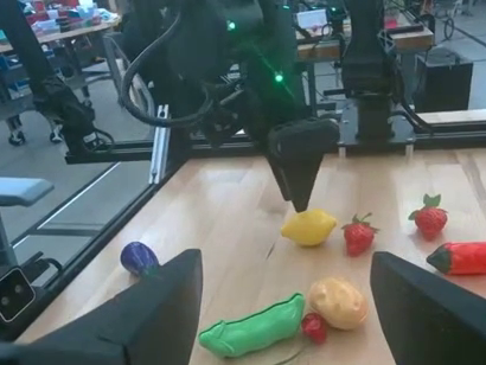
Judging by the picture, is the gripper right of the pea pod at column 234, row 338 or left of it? Right
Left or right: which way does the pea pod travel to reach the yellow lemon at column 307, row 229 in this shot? Right
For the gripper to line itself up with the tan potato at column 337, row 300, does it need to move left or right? Right
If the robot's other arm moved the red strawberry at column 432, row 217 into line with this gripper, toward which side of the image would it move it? Left
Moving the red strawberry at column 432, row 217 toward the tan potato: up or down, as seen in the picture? Down
